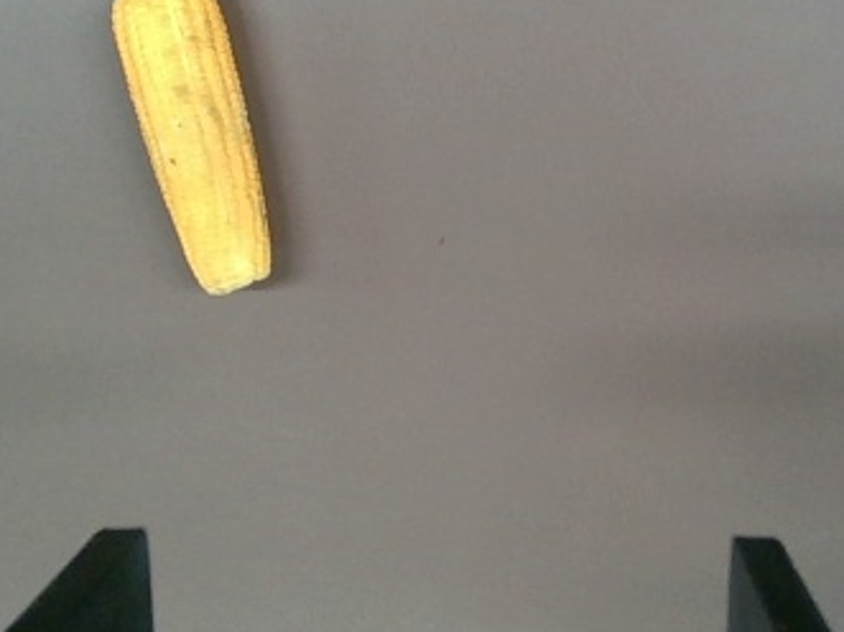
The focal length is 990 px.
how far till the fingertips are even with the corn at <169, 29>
0.31 m
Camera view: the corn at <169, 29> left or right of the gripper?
left
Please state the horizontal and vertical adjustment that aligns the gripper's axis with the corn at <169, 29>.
left by 0.15 m / up by 0.10 m
